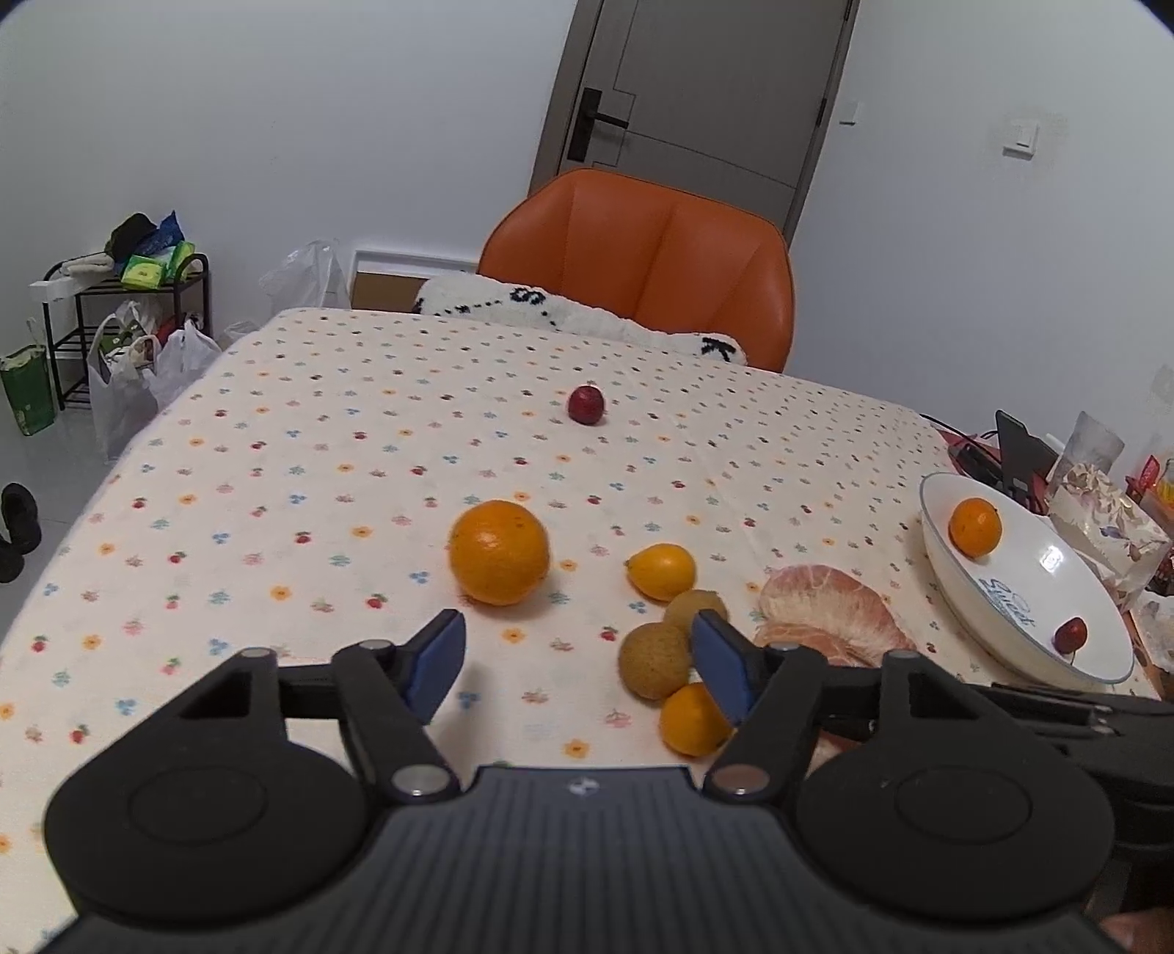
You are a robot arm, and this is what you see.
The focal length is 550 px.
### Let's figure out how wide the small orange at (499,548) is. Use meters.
I'd estimate 0.036 m.

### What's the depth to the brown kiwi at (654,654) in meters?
Estimated at 0.173 m.

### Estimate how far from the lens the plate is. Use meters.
Estimated at 0.282 m.

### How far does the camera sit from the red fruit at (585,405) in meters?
0.335 m.

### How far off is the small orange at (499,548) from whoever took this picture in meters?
0.186 m.

